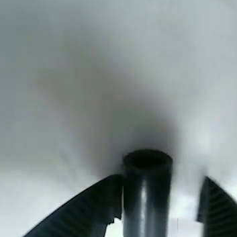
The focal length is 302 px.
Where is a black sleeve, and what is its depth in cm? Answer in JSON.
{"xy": [148, 199], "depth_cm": 11.8}
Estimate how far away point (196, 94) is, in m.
0.110
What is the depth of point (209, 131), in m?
0.117
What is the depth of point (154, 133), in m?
0.117
